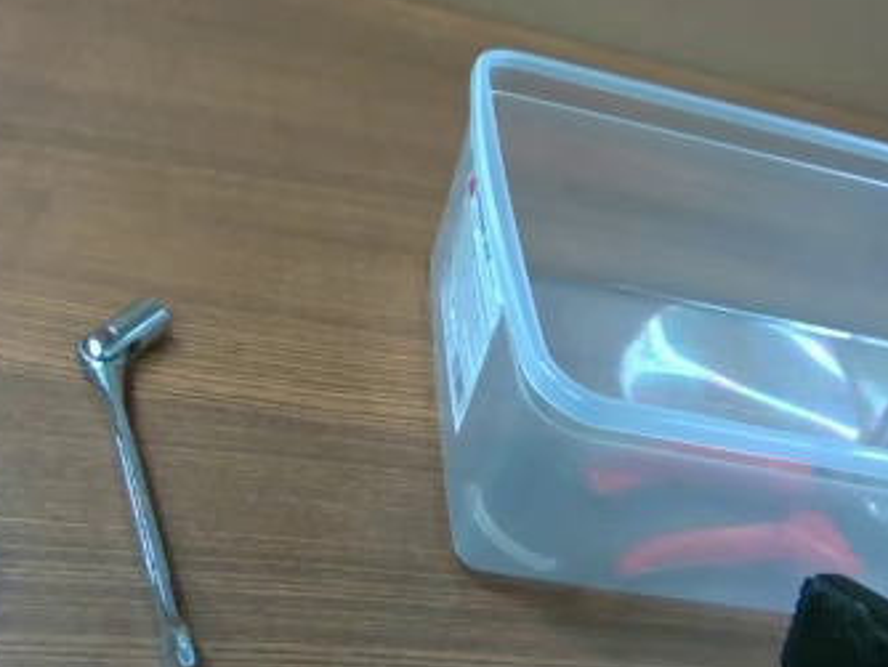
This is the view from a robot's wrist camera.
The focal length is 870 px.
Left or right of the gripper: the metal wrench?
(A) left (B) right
A

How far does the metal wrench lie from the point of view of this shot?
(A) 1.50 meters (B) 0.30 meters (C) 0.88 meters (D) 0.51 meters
B

